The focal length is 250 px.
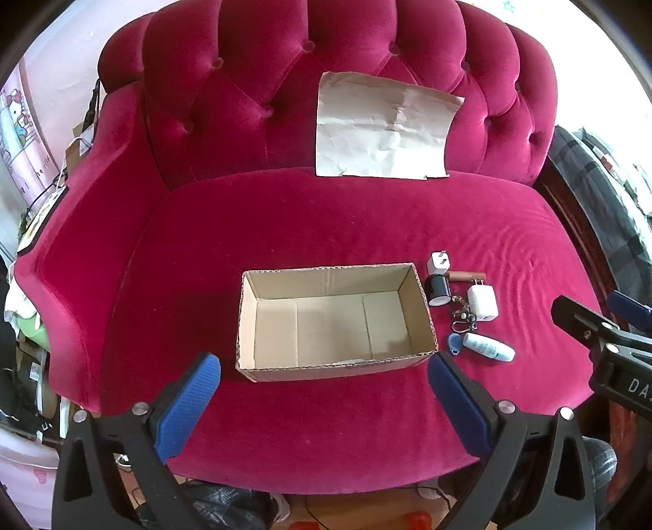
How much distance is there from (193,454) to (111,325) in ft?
0.850

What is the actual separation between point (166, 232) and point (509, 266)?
2.154ft

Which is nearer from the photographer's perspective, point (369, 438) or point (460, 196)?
point (369, 438)

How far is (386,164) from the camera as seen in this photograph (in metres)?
0.483

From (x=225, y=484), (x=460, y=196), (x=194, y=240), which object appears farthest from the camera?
(x=460, y=196)

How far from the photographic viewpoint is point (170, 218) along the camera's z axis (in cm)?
43.4

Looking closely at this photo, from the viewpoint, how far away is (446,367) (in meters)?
0.091

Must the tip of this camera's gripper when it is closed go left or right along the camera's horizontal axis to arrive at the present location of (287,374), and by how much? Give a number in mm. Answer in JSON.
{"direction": "left", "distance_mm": 37}

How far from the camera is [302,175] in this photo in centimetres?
48.7

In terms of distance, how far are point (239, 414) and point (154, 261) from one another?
0.303 m

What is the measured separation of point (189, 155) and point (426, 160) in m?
0.542

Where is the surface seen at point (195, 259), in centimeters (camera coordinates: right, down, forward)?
(-21.0, -3.5, 37.7)

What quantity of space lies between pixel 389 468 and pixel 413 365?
137mm

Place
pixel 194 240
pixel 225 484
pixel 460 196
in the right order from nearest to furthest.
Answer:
pixel 225 484
pixel 194 240
pixel 460 196

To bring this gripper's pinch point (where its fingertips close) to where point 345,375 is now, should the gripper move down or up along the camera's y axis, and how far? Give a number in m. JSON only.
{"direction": "down", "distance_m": 0.076}

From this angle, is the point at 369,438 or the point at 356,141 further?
the point at 356,141

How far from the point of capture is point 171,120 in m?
0.395

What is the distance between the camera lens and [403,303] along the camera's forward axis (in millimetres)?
330

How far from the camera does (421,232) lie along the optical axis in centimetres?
40.6

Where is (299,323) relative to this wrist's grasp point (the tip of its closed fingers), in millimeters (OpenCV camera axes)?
(-29, 21, 193)

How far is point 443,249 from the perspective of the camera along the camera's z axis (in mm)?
390

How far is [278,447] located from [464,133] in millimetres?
701

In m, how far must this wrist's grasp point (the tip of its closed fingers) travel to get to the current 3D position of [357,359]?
0.186

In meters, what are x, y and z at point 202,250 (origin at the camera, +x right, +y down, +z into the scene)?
(-0.203, -0.052, 0.388)

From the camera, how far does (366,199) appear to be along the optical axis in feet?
1.461

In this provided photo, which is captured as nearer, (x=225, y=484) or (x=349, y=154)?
(x=225, y=484)

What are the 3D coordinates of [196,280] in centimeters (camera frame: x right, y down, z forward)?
(-19.6, 0.0, 35.6)
